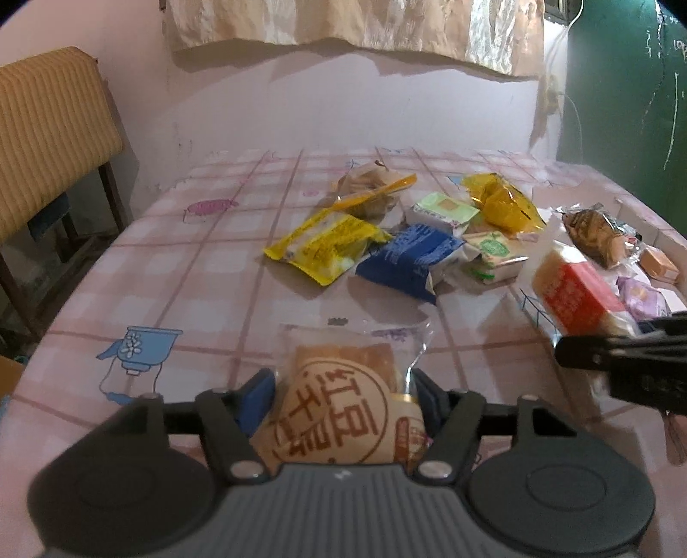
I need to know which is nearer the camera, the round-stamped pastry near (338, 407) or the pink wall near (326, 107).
the round-stamped pastry
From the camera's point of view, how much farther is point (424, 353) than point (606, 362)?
0.067 metres
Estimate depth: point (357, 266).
0.238 metres
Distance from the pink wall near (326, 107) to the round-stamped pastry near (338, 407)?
1.004 metres
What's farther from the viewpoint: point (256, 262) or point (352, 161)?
point (352, 161)
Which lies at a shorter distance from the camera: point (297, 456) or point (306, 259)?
point (297, 456)
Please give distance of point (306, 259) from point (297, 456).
0.163 metres
